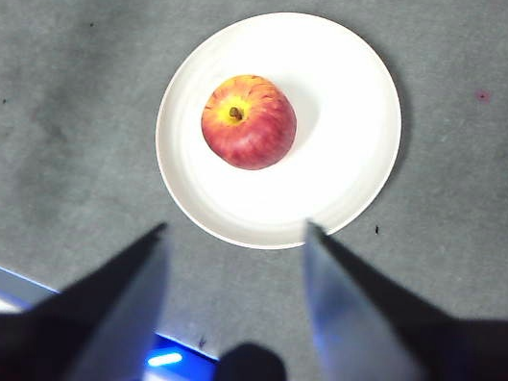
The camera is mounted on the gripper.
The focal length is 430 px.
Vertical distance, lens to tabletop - 356mm.
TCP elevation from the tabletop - 225mm.
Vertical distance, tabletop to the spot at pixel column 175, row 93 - 23mm.
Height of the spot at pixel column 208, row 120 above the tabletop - 65mm.
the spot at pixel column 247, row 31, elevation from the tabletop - 20mm.
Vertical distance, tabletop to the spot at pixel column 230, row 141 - 66mm.
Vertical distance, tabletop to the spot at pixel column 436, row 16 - 0mm.
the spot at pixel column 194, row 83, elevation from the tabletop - 17mm.
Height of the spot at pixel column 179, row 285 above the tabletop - 0mm.
